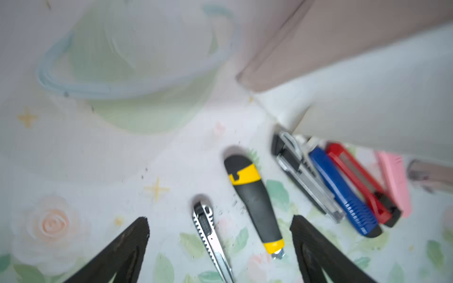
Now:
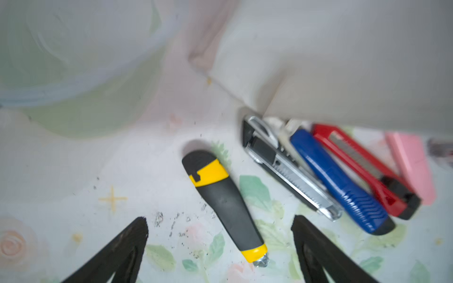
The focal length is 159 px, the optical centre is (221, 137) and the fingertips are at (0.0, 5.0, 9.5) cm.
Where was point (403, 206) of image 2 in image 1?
[389, 216]
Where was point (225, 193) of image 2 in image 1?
[257, 192]
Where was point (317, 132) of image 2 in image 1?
[331, 151]
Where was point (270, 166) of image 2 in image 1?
[294, 174]
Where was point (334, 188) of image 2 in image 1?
[339, 197]
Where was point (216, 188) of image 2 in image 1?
[250, 188]
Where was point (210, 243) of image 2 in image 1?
[236, 235]
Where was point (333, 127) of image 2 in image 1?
[342, 149]
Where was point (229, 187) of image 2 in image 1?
[260, 188]
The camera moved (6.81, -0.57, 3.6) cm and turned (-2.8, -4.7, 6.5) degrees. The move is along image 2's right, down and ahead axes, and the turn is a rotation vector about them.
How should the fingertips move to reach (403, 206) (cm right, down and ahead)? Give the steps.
Match in image 1: (389, 216)
Lens distortion: small, but non-square pixels can throw off triangulation
Depth by eye ≈ 18.1 cm
Right of the camera ≈ 20.8 cm
Down from the camera ≈ 7.4 cm
Offset = (right, down, depth) - fingertips = (20.8, 7.4, 18.1) - (0.0, 5.0, 9.5) = (20.8, 2.4, 8.6) cm
Would closing now pinch that exact spot? no
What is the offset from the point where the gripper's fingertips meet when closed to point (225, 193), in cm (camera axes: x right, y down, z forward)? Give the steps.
Match in image 1: (257, 192)
Lens distortion: small
Corrected for the turn = (257, 192) rotated by (2.8, 4.7, -6.5) degrees = (276, 179)
Parallax in x = 276 - 225 = 51 px
Pixels from centre = 276 - 221 = 55 px
Depth = (focal length * move right - pixels from centre * move ahead) / parallax = (159 * 6.81 - 55 * 3.6) / 51 = (1082.79 - 198) / 51 = 884.79 / 51 = 17.3 cm
Right of the camera ≈ 0.4 cm
Down from the camera ≈ 5.7 cm
Offset = (right, down, depth) - fingertips = (0.4, 5.7, 17.3) - (0.0, 5.0, 9.5) = (0.4, 0.7, 7.8) cm
Would closing now pinch that exact spot? no
